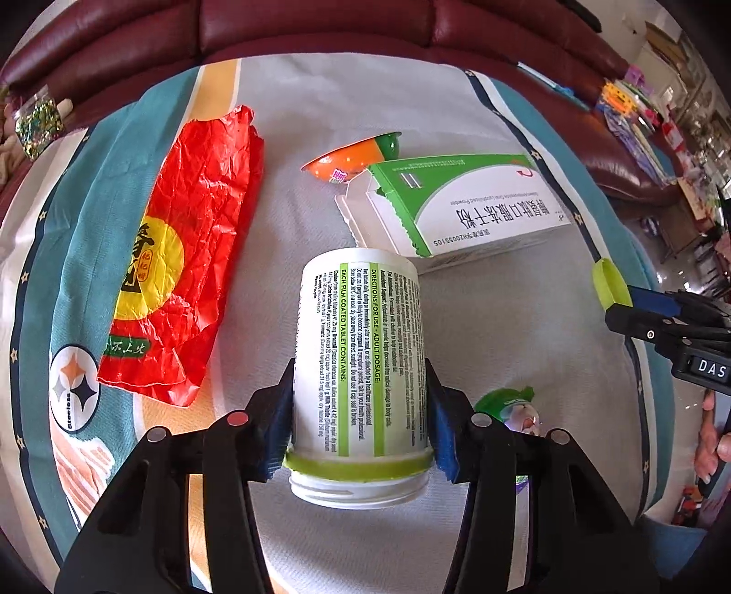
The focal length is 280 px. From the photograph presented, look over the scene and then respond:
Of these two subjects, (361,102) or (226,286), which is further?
(361,102)

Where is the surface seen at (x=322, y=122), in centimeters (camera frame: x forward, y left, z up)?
(21.4, 3.1, 15.5)

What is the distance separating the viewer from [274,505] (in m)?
0.103

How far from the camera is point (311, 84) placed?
0.796 feet

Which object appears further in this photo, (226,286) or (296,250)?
(296,250)

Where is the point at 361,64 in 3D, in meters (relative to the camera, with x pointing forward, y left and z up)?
(0.268, -0.006, 0.297)

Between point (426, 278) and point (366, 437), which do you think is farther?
point (426, 278)

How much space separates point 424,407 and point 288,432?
46 mm

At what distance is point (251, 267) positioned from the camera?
154mm

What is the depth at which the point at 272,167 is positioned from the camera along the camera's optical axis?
186 mm

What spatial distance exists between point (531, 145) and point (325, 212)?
0.895ft

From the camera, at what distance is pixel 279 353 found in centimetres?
13.6

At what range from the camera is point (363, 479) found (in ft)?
0.228

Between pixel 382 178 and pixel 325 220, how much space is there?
0.148 feet

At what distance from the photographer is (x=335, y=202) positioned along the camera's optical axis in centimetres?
17.8

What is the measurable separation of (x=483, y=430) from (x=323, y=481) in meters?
0.049

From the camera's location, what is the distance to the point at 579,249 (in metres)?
0.195
